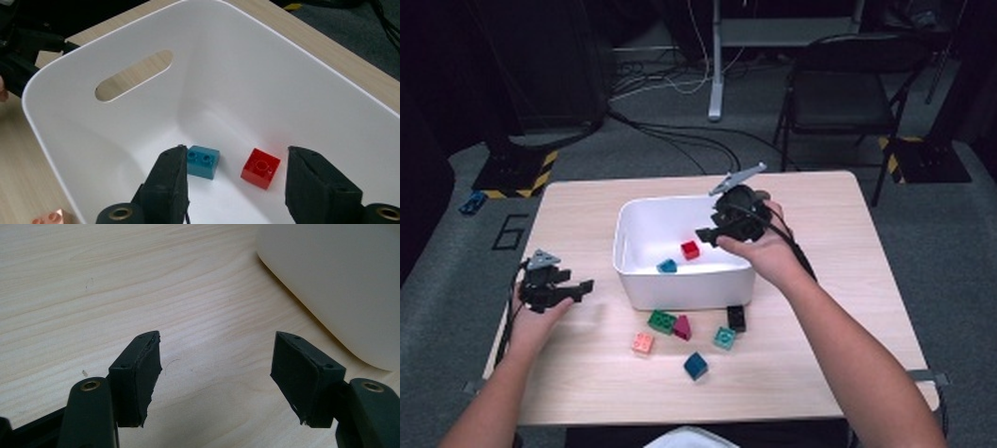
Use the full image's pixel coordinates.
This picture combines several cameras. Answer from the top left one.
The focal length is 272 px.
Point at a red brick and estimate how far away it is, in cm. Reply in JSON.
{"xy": [260, 168], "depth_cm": 29.4}
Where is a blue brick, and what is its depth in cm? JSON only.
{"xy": [203, 161], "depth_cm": 28.1}
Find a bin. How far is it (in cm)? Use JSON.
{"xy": [231, 68], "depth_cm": 27.7}
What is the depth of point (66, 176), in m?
0.17
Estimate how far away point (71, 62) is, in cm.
20.6
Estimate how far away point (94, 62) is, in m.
0.22
